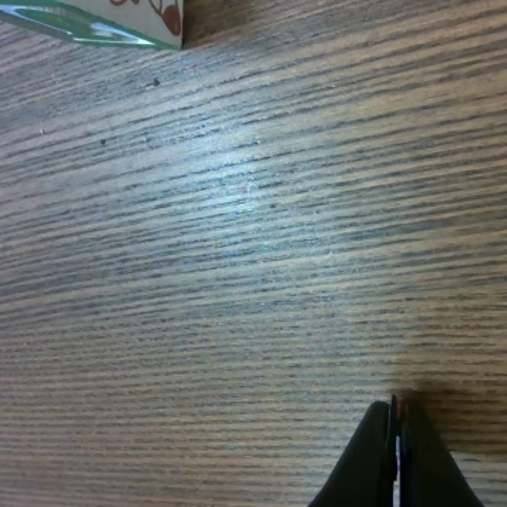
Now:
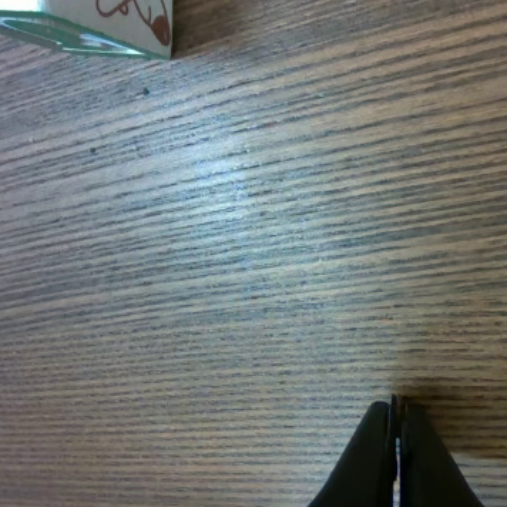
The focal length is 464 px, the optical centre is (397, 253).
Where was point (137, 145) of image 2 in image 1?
[147, 137]
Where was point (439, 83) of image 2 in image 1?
[453, 73]
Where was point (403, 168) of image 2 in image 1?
[416, 160]
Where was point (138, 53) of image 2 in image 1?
[149, 43]
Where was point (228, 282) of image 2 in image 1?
[238, 275]
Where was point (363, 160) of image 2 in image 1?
[375, 151]
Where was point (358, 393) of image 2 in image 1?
[368, 387]
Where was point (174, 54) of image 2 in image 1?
[185, 44]
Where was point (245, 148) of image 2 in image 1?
[256, 140]
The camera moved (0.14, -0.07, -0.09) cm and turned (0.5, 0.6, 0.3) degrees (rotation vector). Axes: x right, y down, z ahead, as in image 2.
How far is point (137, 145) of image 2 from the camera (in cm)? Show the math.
In image 1: (147, 137)
Lens distortion: small
With the camera's turn undone = (147, 137) rotated by (-0.5, -0.6, -0.3) degrees = (141, 142)
Shift in x = 141 - 137 = 4 px, too small to triangulate
Depth ≈ 10.6 cm
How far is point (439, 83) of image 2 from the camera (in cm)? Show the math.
In image 1: (453, 73)
Lens distortion: small
With the camera's turn undone = (453, 73) rotated by (-0.5, -0.6, -0.3) degrees = (447, 78)
Shift in x = 447 - 439 = 8 px, too small to triangulate
Depth ≈ 8.7 cm
